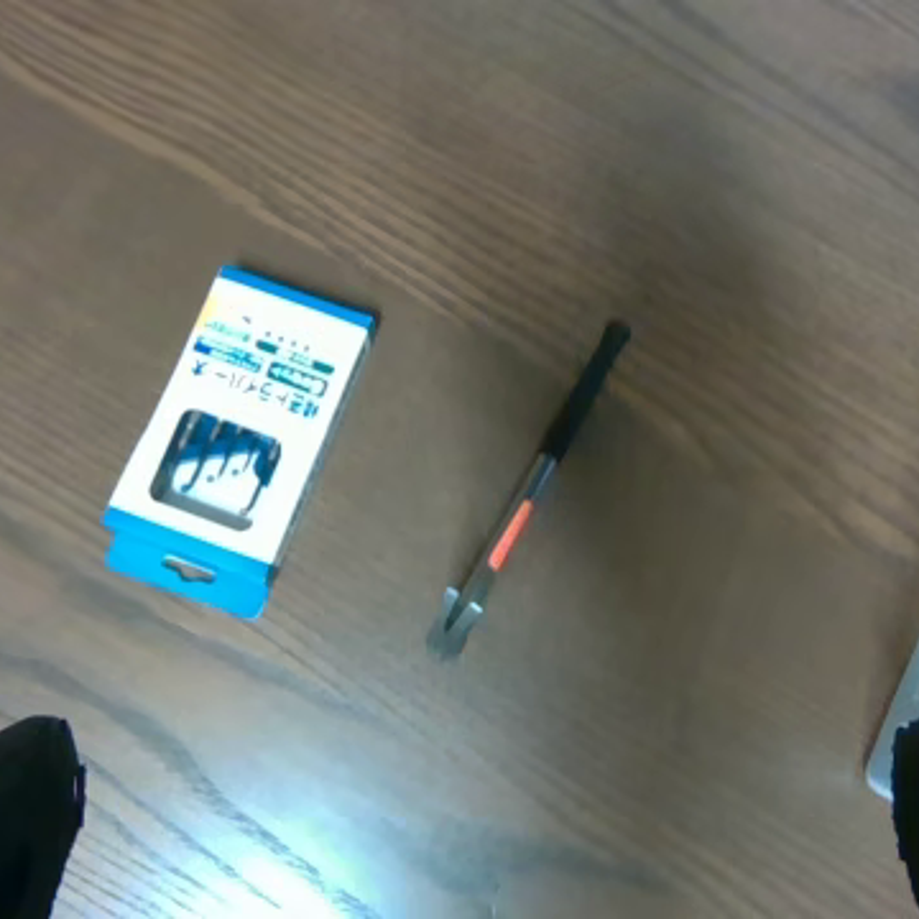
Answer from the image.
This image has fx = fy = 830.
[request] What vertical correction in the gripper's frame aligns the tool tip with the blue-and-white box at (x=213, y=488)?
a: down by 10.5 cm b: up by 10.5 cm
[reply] a
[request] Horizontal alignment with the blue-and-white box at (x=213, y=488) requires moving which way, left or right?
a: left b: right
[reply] a
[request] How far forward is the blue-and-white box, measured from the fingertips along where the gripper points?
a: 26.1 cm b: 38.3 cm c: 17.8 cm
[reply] a
